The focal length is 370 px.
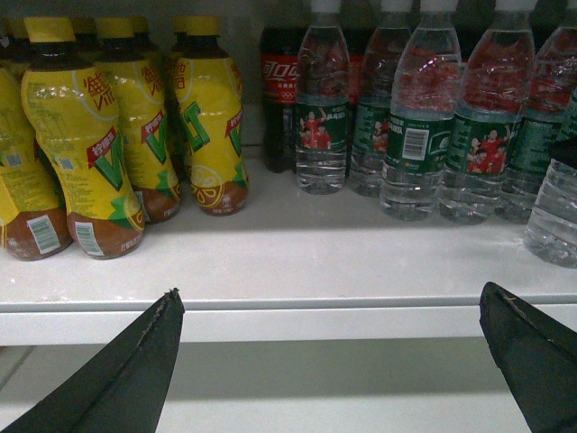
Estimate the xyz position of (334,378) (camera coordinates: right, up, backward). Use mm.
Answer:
(52, -215, -515)

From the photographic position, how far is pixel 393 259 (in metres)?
0.353

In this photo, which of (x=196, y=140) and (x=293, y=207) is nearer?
(x=196, y=140)

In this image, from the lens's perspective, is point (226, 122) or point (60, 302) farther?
point (226, 122)

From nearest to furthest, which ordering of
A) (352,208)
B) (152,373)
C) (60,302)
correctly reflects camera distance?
1. (152,373)
2. (60,302)
3. (352,208)

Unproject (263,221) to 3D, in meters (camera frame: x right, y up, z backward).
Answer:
(-0.038, 0.006, -0.413)

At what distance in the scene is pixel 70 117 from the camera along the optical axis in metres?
0.274

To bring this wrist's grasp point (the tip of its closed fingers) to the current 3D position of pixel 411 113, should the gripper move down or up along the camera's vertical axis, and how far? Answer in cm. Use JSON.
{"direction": "up", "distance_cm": 13.4}

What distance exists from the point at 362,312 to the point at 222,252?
0.489ft

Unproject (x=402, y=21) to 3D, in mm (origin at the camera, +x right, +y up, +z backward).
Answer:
(108, 214, -373)

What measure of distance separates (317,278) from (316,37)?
25.7cm

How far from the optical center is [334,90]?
40.5cm

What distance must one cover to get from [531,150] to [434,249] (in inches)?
5.56

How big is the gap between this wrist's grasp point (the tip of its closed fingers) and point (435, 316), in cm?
23.9

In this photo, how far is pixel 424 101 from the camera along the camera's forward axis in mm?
346

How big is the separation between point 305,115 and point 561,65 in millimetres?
250

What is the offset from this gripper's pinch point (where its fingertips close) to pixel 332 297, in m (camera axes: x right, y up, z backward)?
(0.021, -0.037, -0.208)

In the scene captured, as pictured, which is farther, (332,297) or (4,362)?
(4,362)

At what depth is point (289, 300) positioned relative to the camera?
30.5cm

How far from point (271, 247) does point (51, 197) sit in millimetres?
210

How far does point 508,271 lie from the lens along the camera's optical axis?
33.5 centimetres

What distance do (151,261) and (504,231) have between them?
36.9cm

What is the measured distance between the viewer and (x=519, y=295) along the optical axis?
30.9 cm

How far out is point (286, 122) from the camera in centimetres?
47.5

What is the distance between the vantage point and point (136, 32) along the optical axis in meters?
0.348

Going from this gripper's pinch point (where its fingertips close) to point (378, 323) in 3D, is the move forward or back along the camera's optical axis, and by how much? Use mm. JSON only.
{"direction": "forward", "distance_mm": 207}

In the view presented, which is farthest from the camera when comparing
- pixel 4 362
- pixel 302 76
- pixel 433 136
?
pixel 4 362
